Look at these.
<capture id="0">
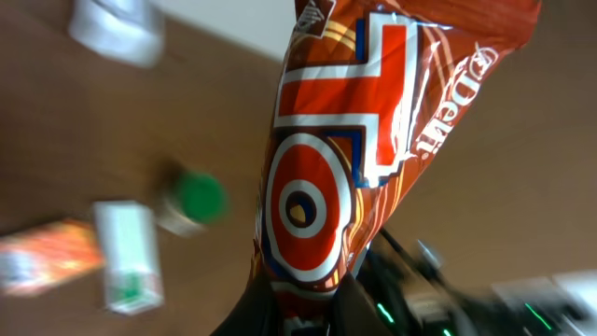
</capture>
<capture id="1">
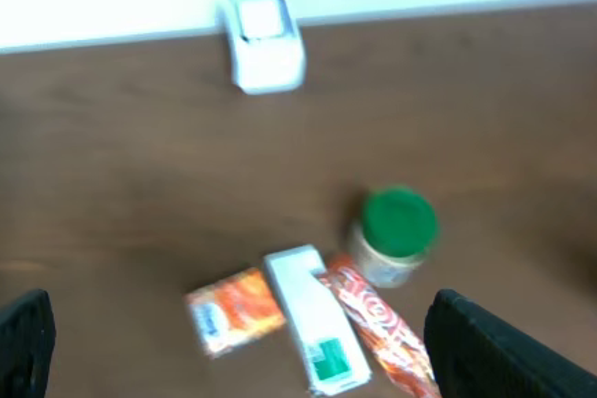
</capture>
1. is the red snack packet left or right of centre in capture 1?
right
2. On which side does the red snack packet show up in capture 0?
right
